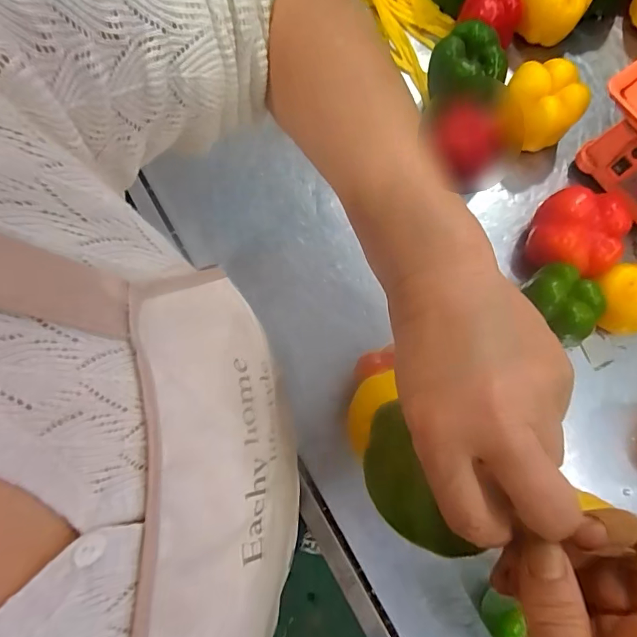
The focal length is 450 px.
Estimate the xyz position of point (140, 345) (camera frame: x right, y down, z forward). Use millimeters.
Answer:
(-85, 12, 223)

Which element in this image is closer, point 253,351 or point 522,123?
point 253,351

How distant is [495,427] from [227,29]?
0.225m

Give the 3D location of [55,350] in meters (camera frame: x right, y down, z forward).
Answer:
(-0.109, 0.013, 0.194)

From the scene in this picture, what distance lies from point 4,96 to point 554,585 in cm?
28.7

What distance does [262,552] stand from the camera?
258mm

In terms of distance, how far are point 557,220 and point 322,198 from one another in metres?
0.276

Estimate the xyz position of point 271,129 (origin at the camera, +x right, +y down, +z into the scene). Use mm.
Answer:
(-62, -250, 577)

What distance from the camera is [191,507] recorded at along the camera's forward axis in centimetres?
22.3

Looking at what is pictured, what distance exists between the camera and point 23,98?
177 mm

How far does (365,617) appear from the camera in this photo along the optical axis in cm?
47.0

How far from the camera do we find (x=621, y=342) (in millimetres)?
514

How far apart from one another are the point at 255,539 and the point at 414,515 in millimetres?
88

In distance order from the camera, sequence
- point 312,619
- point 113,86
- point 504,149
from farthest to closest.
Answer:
point 312,619 → point 504,149 → point 113,86

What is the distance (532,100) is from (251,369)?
0.461m

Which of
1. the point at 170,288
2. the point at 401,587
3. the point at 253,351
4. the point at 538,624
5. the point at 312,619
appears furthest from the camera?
the point at 312,619

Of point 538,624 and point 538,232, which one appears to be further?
point 538,232

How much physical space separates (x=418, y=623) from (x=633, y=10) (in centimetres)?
81.6

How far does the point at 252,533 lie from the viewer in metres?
0.255

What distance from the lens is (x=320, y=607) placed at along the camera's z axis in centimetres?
122.6

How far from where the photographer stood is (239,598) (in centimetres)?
23.9

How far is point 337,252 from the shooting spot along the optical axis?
1.808 feet
